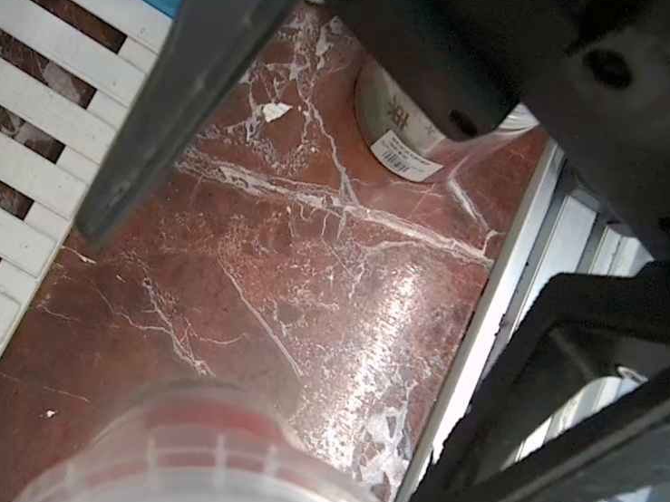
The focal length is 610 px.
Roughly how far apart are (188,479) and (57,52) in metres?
0.28

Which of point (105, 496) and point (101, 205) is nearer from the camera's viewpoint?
point (105, 496)

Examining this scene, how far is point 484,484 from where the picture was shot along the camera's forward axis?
0.406ft

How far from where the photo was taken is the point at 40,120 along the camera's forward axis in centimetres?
28.2

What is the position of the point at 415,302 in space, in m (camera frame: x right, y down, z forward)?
(0.041, 0.029, 0.355)

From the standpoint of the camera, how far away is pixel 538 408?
0.15 metres

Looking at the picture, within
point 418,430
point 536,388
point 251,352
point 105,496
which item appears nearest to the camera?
point 105,496

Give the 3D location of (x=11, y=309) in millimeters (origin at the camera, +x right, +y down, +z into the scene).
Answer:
(-150, 25, 258)

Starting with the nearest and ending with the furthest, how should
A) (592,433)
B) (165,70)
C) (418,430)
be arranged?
(165,70) < (592,433) < (418,430)

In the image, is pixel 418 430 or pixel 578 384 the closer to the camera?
pixel 578 384

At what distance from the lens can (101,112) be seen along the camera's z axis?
296mm

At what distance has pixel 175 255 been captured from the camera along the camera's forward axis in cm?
31.1

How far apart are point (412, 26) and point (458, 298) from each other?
0.24m

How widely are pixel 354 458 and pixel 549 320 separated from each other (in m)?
0.19

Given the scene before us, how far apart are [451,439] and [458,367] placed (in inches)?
8.64

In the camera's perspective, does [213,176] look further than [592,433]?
Yes

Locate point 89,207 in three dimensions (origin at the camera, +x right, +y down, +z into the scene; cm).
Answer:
(-4.2, -0.7, 10.0)

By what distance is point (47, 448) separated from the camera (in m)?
0.27

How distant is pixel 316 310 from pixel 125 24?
0.555 ft

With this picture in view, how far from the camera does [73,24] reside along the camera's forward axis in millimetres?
311

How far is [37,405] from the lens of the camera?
269 millimetres

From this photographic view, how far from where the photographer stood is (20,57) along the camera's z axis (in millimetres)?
294

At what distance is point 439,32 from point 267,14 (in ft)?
0.18
